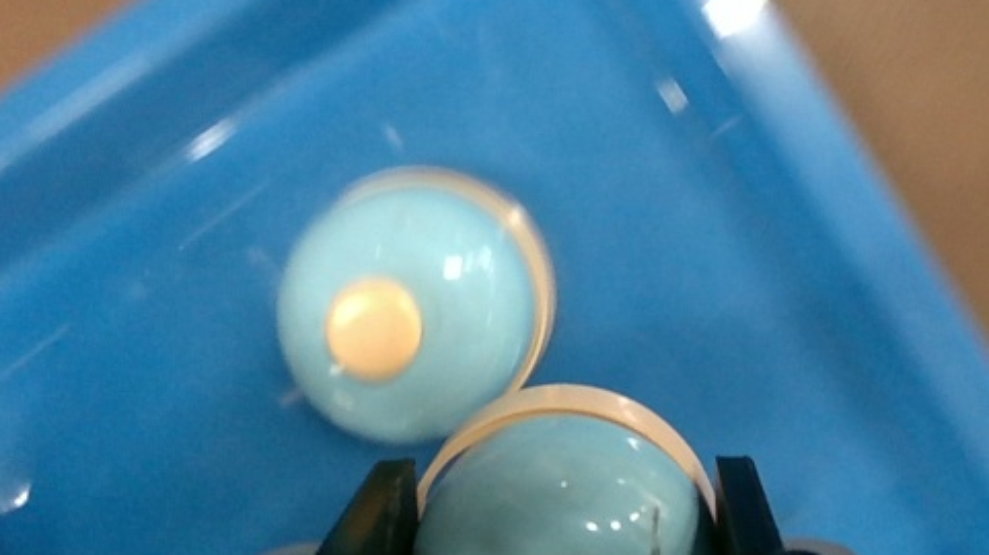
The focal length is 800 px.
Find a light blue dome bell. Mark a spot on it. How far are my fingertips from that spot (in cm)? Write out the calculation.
Where the fingertips would meet: at (563, 492), depth ≈ 16.4 cm
Light blue dome bell: at (416, 301), depth ≈ 16.5 cm
Ahead = object depth - fingertip depth = 16.5 - 16.4 = 0.1 cm
Right of the fingertips ≈ -3.1 cm
Down from the fingertips ≈ -3.9 cm
Total distance = sqrt(ahead^2 + right^2 + down^2) = sqrt(0.1^2 + (-3.1)^2 + (-3.9)^2) = 5.0 cm
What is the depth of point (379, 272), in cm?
16.7
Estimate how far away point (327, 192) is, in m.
0.206
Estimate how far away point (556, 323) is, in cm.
20.4
